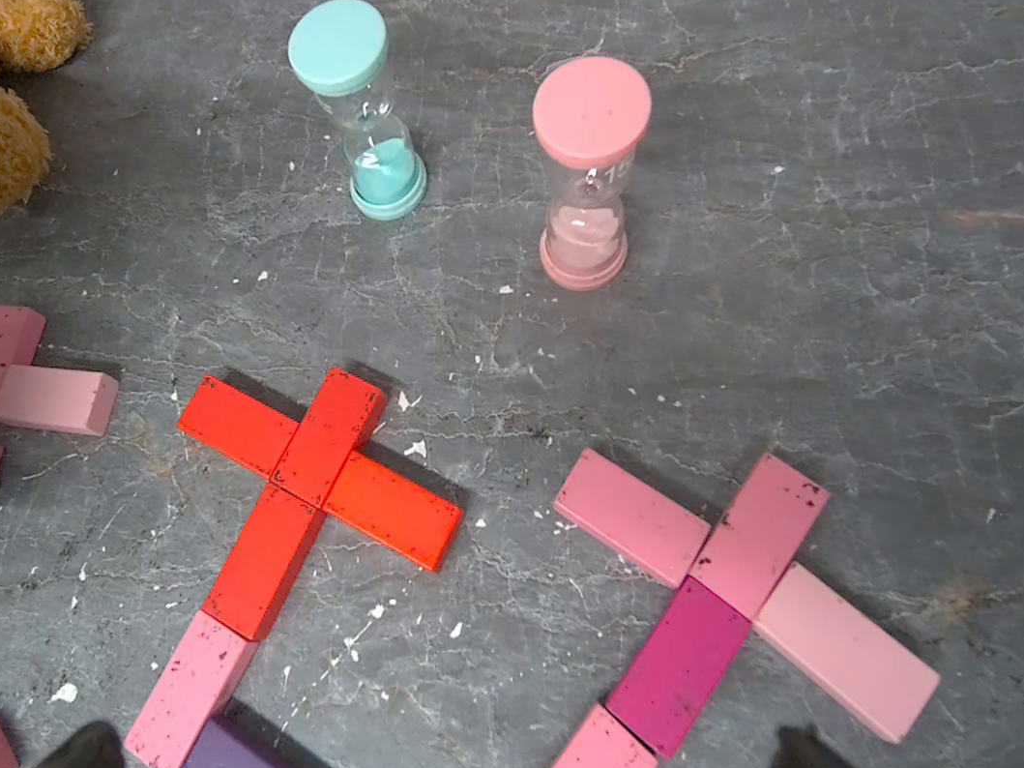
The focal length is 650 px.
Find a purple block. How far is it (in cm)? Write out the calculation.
Pixel: (698, 635)
Opposite edges: (636, 735), (723, 599)
Span in the image = √((723 - 636)² + (735 - 599)²) = 161 px
Actual span ≈ 6.0 cm
Distance = focal length × actual span / span in the image = 650 × 6.0 / 161 = 24.2 cm
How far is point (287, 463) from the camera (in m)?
0.308
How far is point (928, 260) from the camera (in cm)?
30.5
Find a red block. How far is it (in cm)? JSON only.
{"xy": [260, 571], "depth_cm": 29.4}
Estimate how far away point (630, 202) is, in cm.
34.1
